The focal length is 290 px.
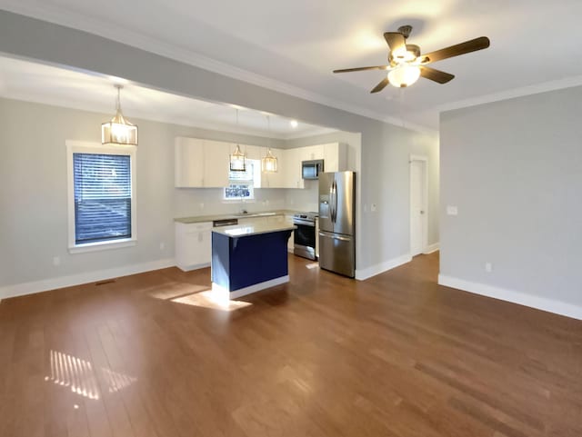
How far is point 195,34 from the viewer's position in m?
2.50

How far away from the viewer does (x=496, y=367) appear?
2.59 meters

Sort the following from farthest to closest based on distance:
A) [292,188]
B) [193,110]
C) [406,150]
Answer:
[292,188] > [406,150] > [193,110]

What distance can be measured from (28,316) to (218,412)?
301cm

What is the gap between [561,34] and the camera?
8.21 feet

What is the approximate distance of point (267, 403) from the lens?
215 centimetres

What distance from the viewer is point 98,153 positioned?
4789mm

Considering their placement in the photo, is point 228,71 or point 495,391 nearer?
point 495,391

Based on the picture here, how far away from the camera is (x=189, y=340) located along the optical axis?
302 centimetres

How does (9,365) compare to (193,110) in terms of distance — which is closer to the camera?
(9,365)

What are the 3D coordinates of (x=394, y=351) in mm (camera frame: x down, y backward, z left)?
(1281, -2842, -996)

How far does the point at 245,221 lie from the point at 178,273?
1.66 meters

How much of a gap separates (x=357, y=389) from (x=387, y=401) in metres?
0.23

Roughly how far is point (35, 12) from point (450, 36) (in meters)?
3.25

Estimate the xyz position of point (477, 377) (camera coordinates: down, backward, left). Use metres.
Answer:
(1.32, -2.45, -1.55)

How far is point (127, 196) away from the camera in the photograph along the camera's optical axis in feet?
17.0

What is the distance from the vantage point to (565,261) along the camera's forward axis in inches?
142

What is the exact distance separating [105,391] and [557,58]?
5112mm

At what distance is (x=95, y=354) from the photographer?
109 inches

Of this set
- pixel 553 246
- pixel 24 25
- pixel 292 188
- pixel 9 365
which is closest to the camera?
pixel 24 25

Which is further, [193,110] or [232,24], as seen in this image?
[193,110]

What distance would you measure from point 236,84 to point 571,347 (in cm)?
435

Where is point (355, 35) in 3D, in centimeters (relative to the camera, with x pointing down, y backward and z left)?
(-156, -251, -55)
